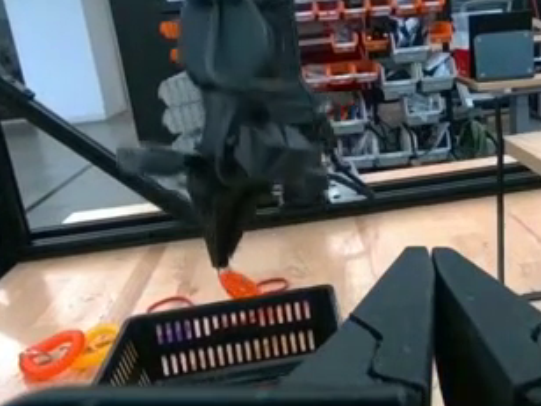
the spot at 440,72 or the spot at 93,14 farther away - The spot at 93,14
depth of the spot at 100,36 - 15.6 ft
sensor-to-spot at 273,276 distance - 2.0 ft
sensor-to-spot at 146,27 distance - 13.3 ft
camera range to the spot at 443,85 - 7.1 ft
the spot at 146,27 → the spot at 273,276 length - 12.4 ft
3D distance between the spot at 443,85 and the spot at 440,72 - 0.2 ft
